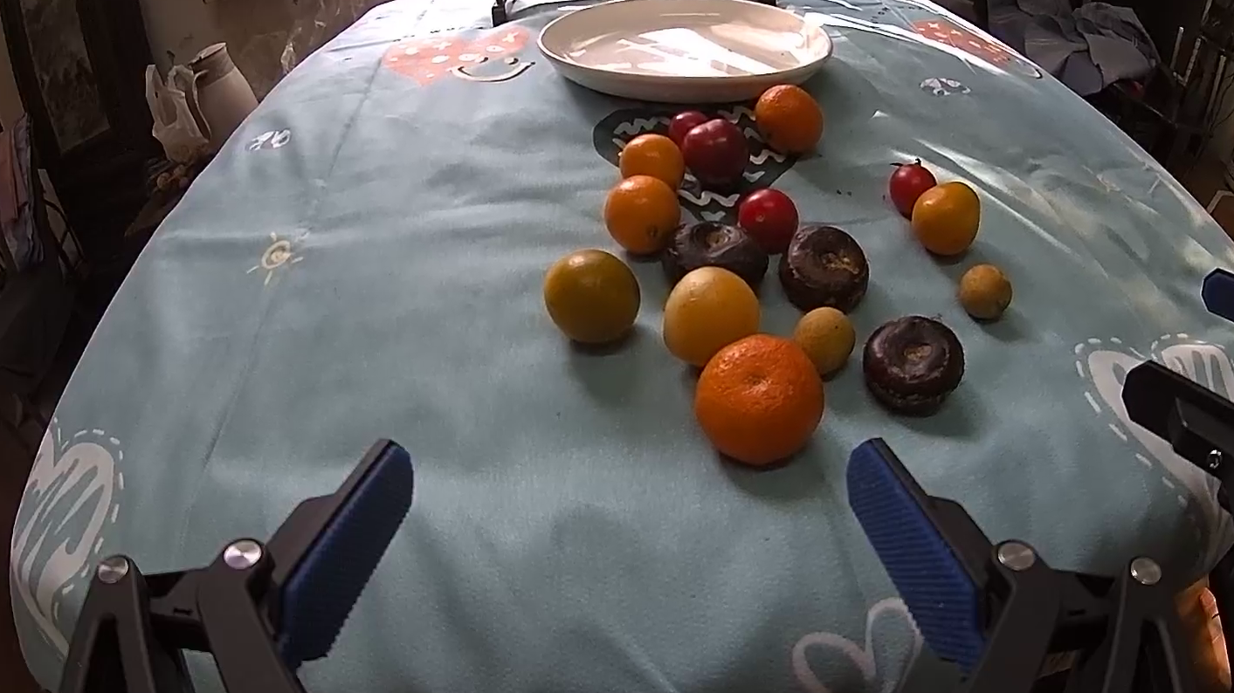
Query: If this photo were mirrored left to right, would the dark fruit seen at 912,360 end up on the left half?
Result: yes
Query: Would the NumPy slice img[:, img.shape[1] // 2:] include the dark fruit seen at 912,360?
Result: yes
